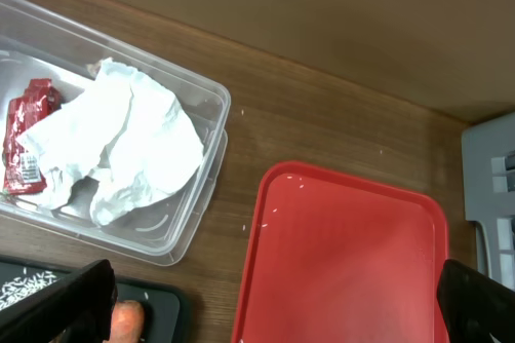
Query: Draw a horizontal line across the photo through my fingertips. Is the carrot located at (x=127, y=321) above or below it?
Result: Below.
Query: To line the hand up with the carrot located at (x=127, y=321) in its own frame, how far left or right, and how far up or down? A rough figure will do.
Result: 15 cm left and 22 cm down.
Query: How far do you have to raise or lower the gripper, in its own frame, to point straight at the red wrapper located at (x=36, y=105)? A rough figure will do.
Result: 3 cm down.
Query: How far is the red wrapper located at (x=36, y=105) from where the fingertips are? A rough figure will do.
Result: 39 cm.
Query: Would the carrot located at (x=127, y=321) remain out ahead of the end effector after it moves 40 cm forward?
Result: No.
